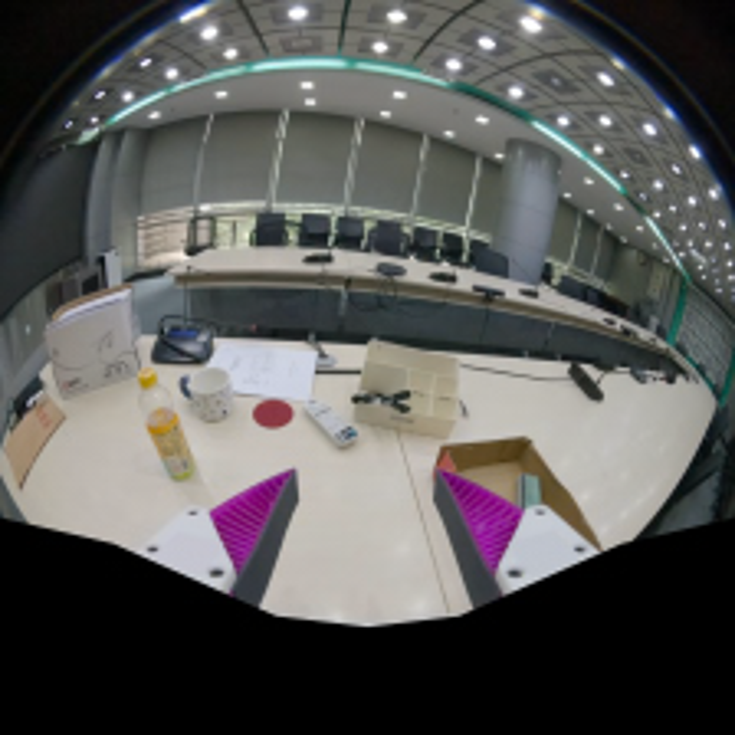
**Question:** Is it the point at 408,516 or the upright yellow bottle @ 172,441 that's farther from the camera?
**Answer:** The point at 408,516

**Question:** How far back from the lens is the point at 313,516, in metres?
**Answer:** 0.405 metres

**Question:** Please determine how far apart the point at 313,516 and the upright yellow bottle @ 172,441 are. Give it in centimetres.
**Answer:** 25.4 centimetres

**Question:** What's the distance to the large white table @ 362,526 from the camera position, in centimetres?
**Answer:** 40.3 centimetres

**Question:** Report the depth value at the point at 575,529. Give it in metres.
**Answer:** 0.355 metres

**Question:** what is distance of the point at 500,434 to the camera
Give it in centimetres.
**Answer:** 63.2 centimetres

